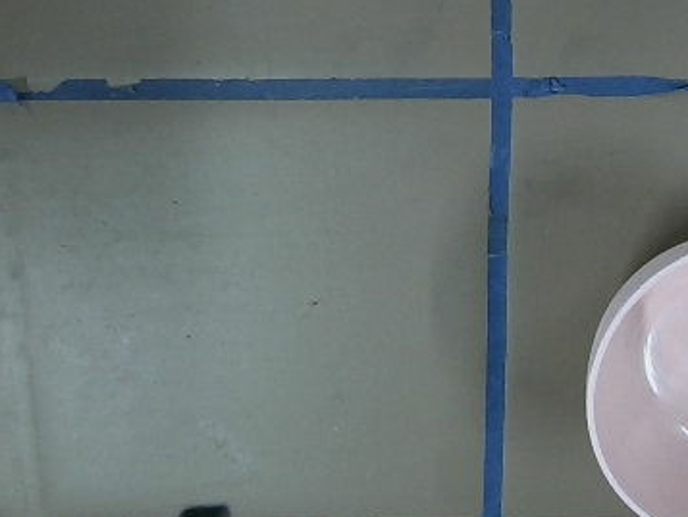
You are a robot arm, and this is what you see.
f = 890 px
How far would I have to move to get from the surface at [436, 305] to the surface at [490, 419] in a straight line? I need it in mm.
=> I'd say 70 millimetres.
Is the camera more than 1000 millimetres away from the surface at [436, 305]? Reply YES or NO.
=> NO
How much distance lies between the surface at [542, 261] and the surface at [455, 276], point to point? I need it in mm.
=> Close to 45 millimetres.
what depth is the surface at [496, 375] at
I need it in mm.
=> Around 466 millimetres.
From the surface at [496, 375], how far is the surface at [390, 269]? I need it in mm.
=> Straight line: 80 millimetres.
Checking: how far is the surface at [490, 419] from my camera right now? I need it in mm.
=> 474 millimetres from the camera.
